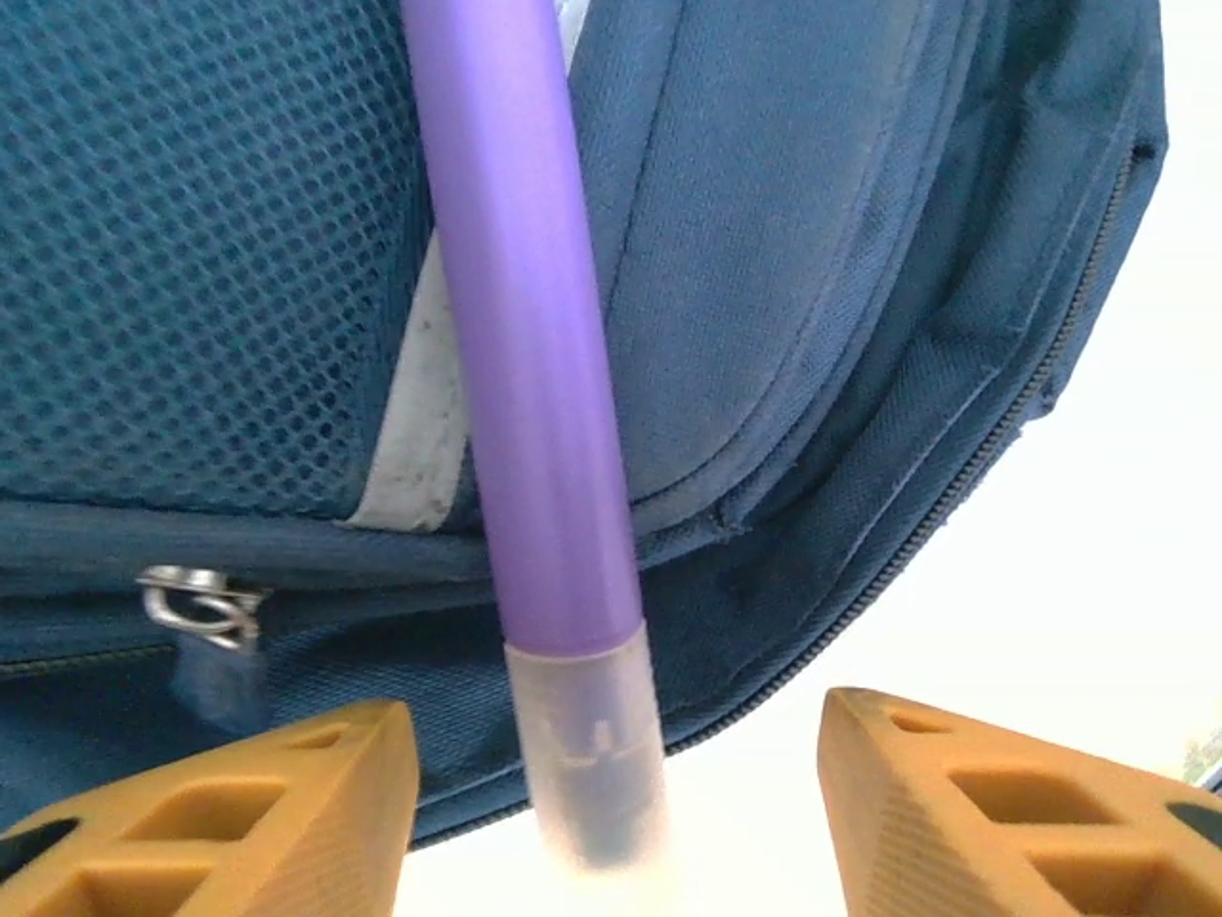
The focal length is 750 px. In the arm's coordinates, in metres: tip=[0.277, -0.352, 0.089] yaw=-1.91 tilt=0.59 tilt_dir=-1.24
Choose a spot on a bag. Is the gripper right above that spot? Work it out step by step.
Bag: at (867, 209)
Spot straight below the gripper: (609, 725)
Error right in the image: about 0.042 m
Error up in the image: about 0.069 m
Image right, in the arm's axes = (cos(yaw), sin(yaw)) = (cos(-1.91), sin(-1.91)) = (-0.333, -0.943)
Image up, in the arm's axes = (-sin(yaw), cos(yaw)) = (0.943, -0.333)
Move = error right * image right + error up * image up = 0.042 * (-0.333, -0.943) + 0.069 * (0.943, -0.333) = (0.051, -0.063) m
Goal = tip + move = (0.277, -0.352) + (0.051, -0.063) = (0.328, -0.415) m
Length of the move = sqrt(0.051^2 + (-0.063)^2) = 0.081 m
Lined up (within 0.02 m)? 0.081 >= 0.02, so no
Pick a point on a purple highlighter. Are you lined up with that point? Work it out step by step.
Purple highlighter: at (489, 85)
Spot straight below the gripper: (609, 725)
Error right in the image: about -0.020 m
Error up in the image: about 0.071 m
Image right, in the arm's axes = (cos(yaw), sin(yaw)) = (cos(-1.91), sin(-1.91)) = (-0.333, -0.943)
Image up, in the arm's axes = (-sin(yaw), cos(yaw)) = (0.943, -0.333)
Move = error right * image right + error up * image up = -0.020 * (-0.333, -0.943) + 0.071 * (0.943, -0.333) = (0.074, -0.005) m
Goal = tip + move = (0.277, -0.352) + (0.074, -0.005) = (0.351, -0.357) m
Length of the move = sqrt(0.074^2 + (-0.005)^2) = 0.074 m
Lined up (within 0.02 m)? 0.074 >= 0.02, so no
